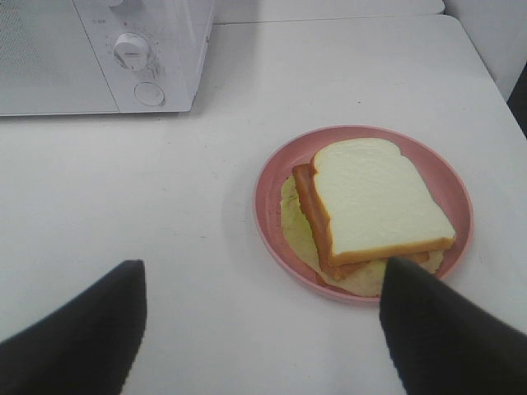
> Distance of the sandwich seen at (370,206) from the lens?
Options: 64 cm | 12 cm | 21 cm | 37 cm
37 cm
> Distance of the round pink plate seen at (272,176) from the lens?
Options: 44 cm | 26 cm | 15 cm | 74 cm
44 cm
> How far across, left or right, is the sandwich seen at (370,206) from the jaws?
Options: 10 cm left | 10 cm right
10 cm right
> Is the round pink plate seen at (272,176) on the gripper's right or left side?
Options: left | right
right
